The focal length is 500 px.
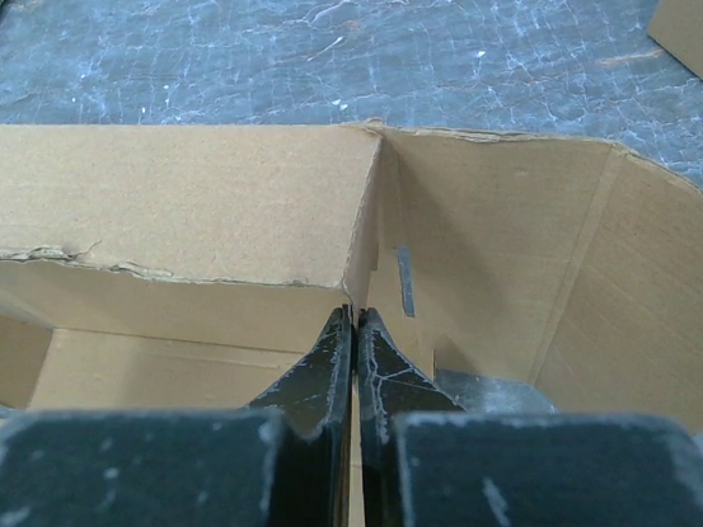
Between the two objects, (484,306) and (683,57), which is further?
(683,57)

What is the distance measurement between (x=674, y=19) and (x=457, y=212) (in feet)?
0.847

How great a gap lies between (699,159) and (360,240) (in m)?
0.279

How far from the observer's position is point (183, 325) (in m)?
0.311

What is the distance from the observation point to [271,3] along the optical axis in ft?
1.367

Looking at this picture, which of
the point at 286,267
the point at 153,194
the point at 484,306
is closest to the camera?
the point at 286,267

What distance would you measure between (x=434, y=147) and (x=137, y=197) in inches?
3.39

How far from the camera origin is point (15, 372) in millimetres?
325

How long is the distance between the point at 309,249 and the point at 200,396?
0.737 feet

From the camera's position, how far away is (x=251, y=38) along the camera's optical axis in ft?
1.336

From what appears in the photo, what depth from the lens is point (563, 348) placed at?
8.62 inches

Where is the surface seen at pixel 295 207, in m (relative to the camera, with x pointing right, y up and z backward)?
(-0.015, 0.015, -0.130)

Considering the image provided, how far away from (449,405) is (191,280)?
7.1 centimetres

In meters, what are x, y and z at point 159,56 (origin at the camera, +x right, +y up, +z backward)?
(-0.163, 0.176, -0.422)

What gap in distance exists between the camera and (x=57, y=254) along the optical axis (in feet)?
0.431

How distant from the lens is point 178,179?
0.470 ft

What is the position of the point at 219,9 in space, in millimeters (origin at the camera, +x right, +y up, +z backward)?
(-114, 219, -427)

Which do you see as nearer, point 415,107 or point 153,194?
point 153,194

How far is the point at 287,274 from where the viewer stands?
0.116 meters

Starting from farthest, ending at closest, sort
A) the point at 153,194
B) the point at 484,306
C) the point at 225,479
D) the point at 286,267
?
the point at 484,306, the point at 153,194, the point at 286,267, the point at 225,479

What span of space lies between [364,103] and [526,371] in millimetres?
219

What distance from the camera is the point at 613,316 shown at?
0.175 metres

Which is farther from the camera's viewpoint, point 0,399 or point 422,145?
point 0,399
